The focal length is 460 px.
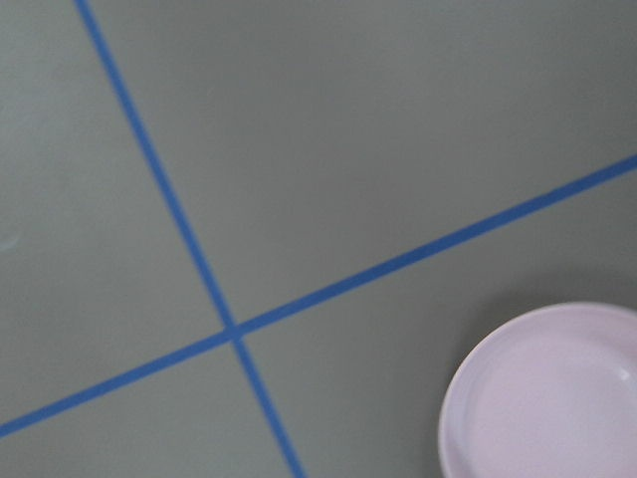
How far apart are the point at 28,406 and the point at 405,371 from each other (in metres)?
0.315

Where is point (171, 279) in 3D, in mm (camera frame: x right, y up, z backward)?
(-119, -31, -375)

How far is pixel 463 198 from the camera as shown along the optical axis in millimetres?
356

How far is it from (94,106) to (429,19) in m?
0.276

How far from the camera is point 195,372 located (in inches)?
14.77

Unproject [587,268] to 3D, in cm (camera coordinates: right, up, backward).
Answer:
(20.4, -2.1, -35.0)

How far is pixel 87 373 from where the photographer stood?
0.382 meters

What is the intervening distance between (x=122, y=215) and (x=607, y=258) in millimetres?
380

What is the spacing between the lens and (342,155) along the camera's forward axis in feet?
1.190

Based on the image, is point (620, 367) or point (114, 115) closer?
point (620, 367)

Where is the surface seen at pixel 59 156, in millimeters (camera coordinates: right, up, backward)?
(-213, 69, -379)

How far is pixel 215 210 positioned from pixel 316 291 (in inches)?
4.07

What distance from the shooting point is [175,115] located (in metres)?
0.372

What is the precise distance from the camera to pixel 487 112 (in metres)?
0.354

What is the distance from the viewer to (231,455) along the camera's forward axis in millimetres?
374

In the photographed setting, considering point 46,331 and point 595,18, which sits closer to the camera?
point 595,18

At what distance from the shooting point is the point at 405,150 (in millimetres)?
359

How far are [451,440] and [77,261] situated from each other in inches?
12.88

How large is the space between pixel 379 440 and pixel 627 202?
26.3cm

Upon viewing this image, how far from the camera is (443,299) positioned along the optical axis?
359mm
